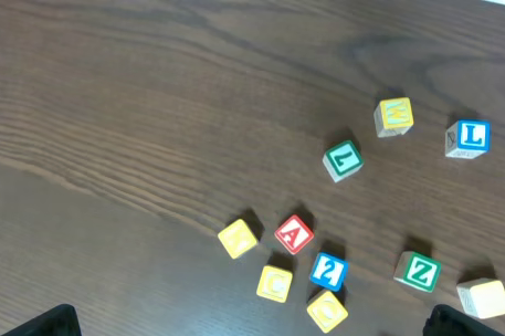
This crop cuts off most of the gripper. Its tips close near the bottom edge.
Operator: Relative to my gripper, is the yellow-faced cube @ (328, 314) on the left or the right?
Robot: right
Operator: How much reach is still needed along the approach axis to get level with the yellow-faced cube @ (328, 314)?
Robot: 0.192m
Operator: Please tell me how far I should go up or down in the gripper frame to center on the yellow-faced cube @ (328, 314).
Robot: down by 0.180m
